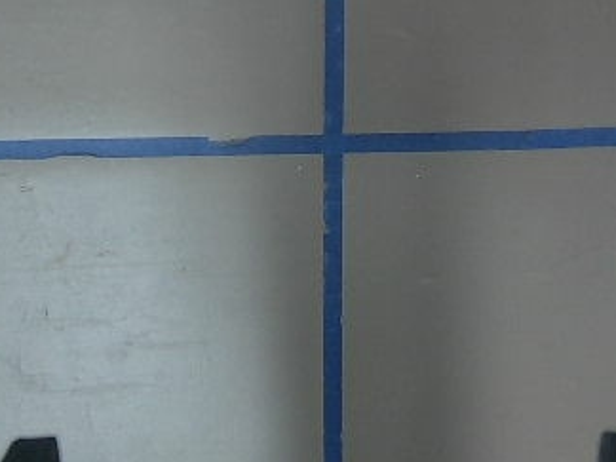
> If I'm looking through this camera, how far away is the surface at (350, 297)? Round it.
0.47 m.
> how far is it the surface at (137, 392) to the surface at (499, 232)
Round it.
0.21 m.
> Give me the range from the camera to the surface at (459, 147). Round it.
0.46 m.
